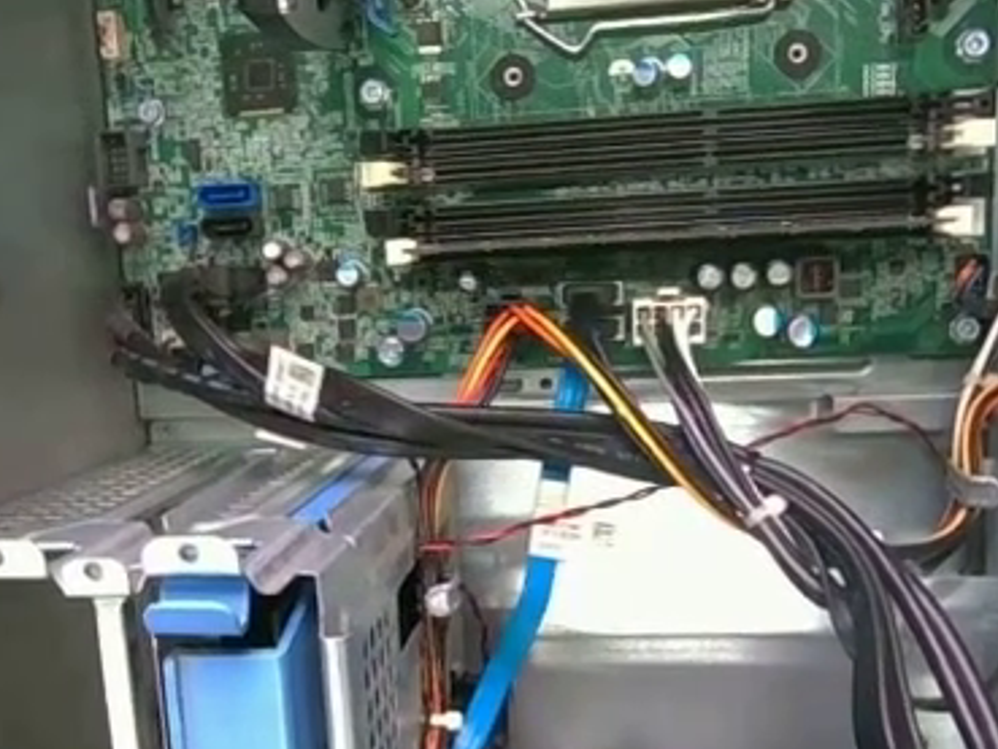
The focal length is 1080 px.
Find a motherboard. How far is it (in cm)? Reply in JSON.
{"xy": [604, 58], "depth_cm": 28.8}
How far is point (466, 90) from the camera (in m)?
0.296
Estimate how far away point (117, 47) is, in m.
0.304
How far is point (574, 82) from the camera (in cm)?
29.0
